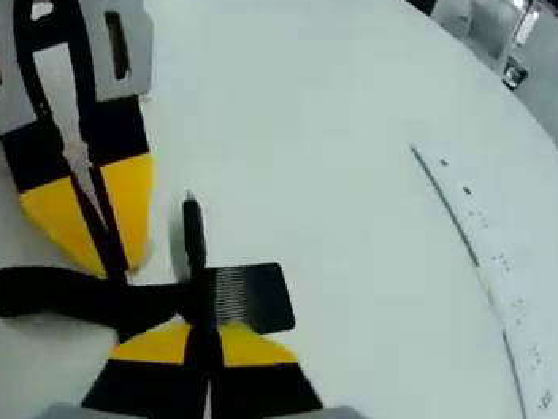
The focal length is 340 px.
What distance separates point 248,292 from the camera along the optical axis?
0.15 m

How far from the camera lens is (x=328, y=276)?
17.4 centimetres

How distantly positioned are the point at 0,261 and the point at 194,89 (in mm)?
177

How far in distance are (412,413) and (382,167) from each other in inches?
6.88

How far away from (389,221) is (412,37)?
1.770ft

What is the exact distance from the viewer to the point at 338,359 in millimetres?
148

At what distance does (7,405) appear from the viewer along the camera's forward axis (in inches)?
3.18

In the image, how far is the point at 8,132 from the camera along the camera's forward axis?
8.2 centimetres

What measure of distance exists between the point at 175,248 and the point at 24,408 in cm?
10.2

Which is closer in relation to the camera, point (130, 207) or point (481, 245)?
point (130, 207)

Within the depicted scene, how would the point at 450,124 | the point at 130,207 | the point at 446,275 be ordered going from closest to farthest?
1. the point at 130,207
2. the point at 446,275
3. the point at 450,124

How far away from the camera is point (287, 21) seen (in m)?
0.38

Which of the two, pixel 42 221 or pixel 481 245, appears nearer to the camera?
pixel 42 221

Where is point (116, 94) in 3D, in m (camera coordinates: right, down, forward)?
(-0.056, -0.040, 0.102)

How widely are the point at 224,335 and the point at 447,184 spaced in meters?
0.24

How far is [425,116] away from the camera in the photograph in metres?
0.34

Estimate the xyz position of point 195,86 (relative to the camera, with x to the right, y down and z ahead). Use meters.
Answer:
(-0.061, -0.092, 0.233)

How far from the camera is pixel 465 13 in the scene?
210.9 centimetres

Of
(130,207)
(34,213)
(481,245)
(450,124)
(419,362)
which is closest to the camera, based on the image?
(34,213)

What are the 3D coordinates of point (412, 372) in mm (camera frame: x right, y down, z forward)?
(76, 88, 156)

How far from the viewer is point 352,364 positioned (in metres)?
0.15

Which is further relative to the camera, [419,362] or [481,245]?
[481,245]

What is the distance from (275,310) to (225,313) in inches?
0.94
